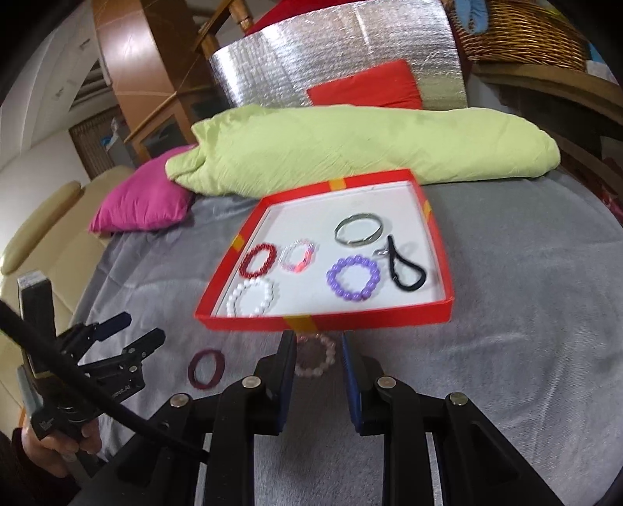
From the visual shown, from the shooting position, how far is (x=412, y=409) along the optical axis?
63mm

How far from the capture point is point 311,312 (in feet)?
0.76

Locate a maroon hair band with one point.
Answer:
(206, 368)

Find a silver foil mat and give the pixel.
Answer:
(338, 66)

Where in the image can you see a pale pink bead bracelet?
(314, 356)

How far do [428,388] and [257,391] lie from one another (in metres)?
0.13

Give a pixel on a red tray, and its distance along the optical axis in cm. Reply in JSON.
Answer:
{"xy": [322, 321], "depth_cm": 20.0}

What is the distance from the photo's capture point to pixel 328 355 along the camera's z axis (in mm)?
195

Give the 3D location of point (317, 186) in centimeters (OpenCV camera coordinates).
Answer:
(0.3, -15.1, 39.1)

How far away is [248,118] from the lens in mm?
499

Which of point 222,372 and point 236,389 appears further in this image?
point 222,372

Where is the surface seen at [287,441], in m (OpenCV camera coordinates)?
(-0.022, 0.128, 0.151)

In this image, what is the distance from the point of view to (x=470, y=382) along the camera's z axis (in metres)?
0.14

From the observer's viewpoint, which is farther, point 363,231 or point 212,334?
point 363,231

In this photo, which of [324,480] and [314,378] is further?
[314,378]

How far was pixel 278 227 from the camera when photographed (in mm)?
373

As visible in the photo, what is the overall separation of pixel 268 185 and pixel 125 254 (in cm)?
49.1

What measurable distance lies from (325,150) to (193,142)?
29.78 inches

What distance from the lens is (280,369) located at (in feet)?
0.29

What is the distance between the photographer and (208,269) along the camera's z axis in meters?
0.37

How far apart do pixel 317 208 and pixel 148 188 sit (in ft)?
1.72
